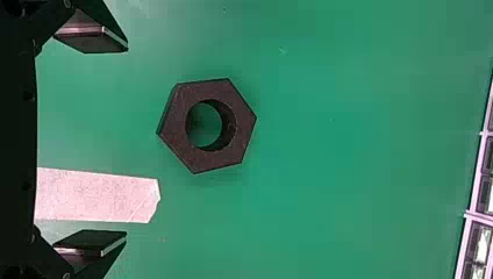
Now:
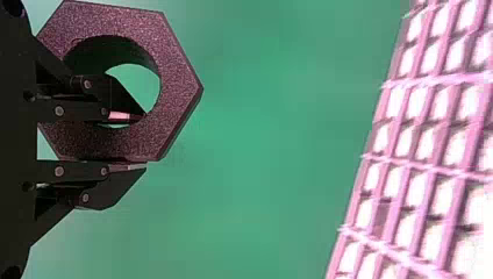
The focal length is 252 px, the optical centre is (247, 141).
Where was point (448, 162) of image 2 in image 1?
out of view
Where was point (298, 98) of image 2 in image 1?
[411, 81]
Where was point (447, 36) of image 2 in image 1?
out of view
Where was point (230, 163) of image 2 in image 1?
[357, 156]
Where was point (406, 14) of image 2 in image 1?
out of view
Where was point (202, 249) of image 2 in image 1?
[341, 246]
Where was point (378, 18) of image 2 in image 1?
out of view
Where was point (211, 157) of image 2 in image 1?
[340, 153]
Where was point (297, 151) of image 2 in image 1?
[415, 137]
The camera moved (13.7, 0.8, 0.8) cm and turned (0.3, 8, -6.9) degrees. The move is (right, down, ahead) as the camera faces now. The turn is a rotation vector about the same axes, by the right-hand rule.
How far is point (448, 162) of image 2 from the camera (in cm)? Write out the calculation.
Match in image 1: out of view, so can't triangulate
Depth by eye ≈ 41.7 cm
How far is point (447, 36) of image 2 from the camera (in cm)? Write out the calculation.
Match in image 1: out of view, so can't triangulate
Depth by eye ≈ 47.5 cm
